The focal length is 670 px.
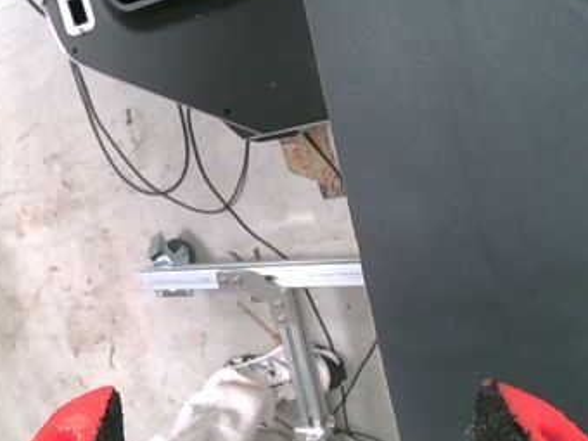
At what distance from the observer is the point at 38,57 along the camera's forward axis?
4.951 feet

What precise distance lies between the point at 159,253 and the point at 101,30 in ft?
1.969

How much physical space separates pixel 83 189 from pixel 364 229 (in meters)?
1.429

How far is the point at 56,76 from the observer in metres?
1.506

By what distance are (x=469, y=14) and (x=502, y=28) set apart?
1.1 cm

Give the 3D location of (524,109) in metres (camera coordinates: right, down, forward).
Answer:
(0.075, -0.036, 0.224)

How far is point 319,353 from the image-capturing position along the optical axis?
1.379 metres

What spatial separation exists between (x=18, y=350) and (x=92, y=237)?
515 mm

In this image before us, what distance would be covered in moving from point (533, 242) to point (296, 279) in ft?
3.337

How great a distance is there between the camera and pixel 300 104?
0.938m

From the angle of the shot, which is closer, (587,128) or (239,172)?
(587,128)

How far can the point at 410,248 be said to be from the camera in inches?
10.02

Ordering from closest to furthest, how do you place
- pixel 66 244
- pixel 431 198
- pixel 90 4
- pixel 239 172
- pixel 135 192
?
pixel 431 198 → pixel 90 4 → pixel 239 172 → pixel 135 192 → pixel 66 244

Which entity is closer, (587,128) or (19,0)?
(587,128)

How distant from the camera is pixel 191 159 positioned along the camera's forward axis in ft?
4.694

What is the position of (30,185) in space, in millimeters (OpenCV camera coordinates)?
(-673, -88, 1658)

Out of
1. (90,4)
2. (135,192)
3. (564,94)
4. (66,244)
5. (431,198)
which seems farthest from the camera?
(66,244)

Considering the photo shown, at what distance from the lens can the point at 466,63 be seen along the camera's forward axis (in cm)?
22.7

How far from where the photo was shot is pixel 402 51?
0.769 feet

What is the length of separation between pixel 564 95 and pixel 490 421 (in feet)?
0.510

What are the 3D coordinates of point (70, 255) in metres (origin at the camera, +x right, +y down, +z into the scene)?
(-0.573, 0.089, 1.668)

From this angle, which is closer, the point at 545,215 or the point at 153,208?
the point at 545,215

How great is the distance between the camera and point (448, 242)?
0.813 feet
